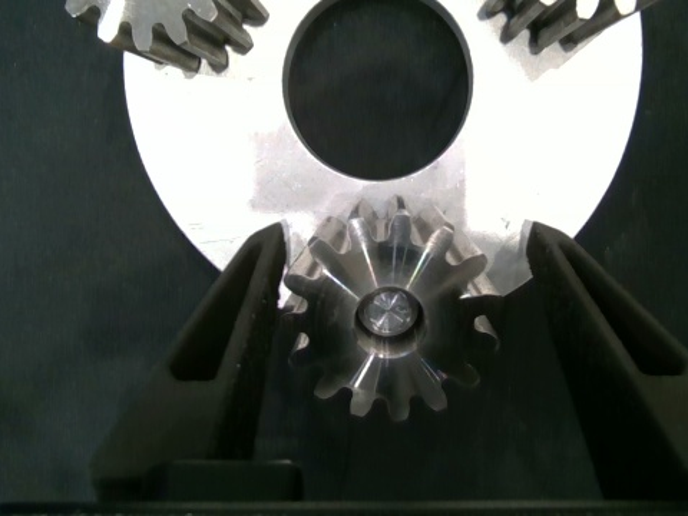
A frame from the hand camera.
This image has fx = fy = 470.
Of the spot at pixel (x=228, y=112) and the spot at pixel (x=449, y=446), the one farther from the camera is the spot at pixel (x=449, y=446).
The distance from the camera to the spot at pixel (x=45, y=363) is 6.3 in.
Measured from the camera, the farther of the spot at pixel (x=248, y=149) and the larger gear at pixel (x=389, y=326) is the spot at pixel (x=248, y=149).
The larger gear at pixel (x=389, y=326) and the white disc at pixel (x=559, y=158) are 2.6 in apart.
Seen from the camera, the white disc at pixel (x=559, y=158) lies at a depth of 4.8 in.
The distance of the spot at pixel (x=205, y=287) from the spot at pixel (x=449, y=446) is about 3.7 in.
